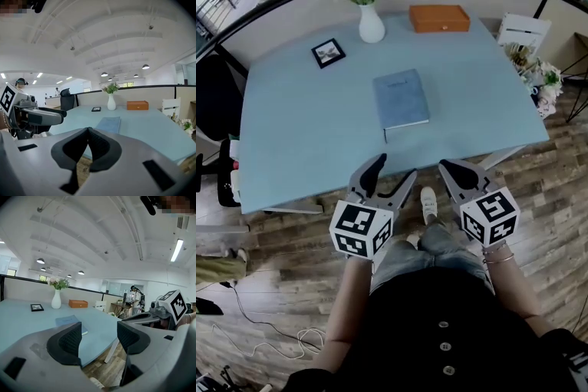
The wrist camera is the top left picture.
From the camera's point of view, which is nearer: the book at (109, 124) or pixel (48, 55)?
the book at (109, 124)
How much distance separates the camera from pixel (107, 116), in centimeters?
53.8 cm
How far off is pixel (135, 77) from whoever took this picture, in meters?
5.334 m
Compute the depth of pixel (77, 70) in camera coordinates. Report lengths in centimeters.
341.0 cm
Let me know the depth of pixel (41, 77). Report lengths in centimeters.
312.4 cm
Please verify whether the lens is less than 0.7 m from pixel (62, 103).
no
